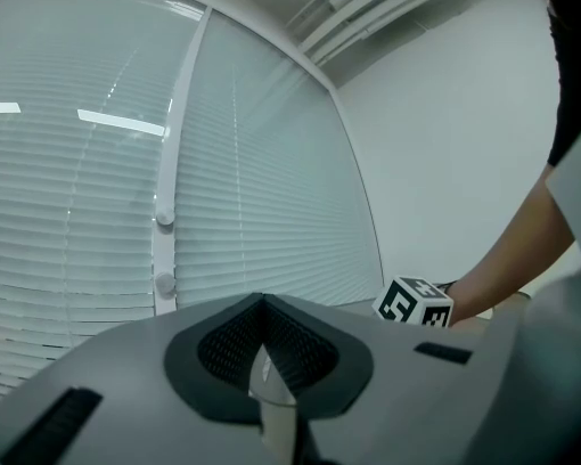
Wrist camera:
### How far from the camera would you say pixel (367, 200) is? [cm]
102

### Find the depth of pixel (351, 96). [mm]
1229

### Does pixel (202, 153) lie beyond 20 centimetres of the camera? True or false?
True.

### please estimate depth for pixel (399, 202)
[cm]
98

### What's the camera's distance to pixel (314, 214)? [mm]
589

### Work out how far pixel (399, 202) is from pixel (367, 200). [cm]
20

